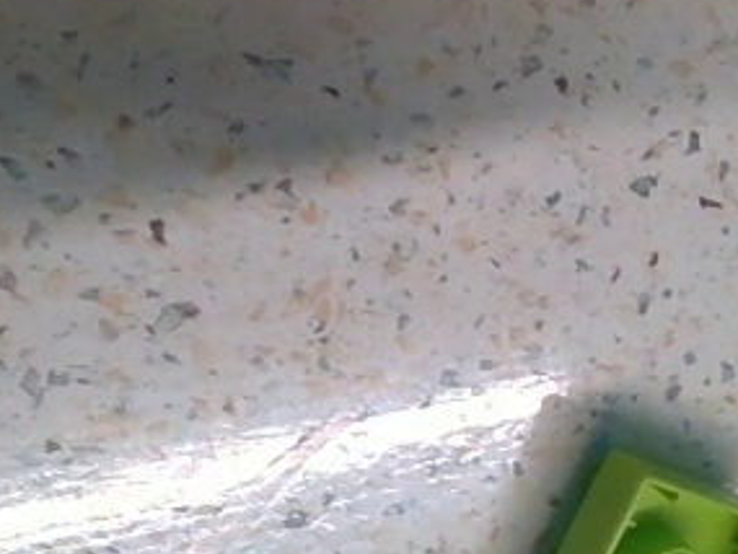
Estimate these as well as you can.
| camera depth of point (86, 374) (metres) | 0.134 |
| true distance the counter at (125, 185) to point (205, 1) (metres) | 0.026 |
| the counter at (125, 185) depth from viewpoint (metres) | 0.128 |
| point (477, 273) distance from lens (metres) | 0.147 |
